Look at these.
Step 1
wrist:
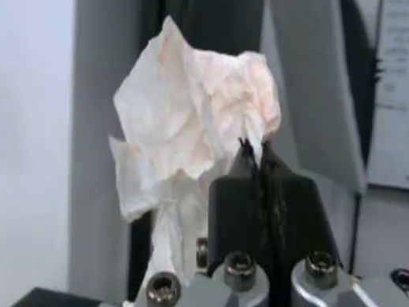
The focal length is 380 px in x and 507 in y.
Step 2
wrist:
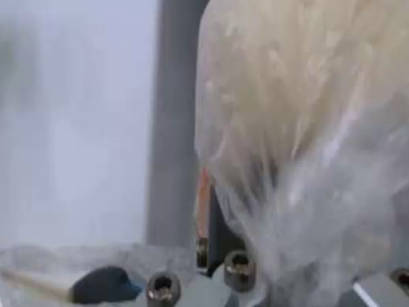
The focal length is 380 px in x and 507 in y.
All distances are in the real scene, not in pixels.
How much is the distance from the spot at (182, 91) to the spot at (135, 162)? 5.5 inches
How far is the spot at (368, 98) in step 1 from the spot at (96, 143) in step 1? 47.9 inches
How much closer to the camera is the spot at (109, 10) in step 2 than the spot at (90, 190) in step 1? 5.1 inches
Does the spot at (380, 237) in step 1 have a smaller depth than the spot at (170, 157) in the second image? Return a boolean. False
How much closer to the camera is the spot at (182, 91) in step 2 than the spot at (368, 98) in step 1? 33.9 inches
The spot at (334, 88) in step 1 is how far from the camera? 57.9 inches
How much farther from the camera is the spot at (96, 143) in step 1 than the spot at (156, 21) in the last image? 6.6 inches
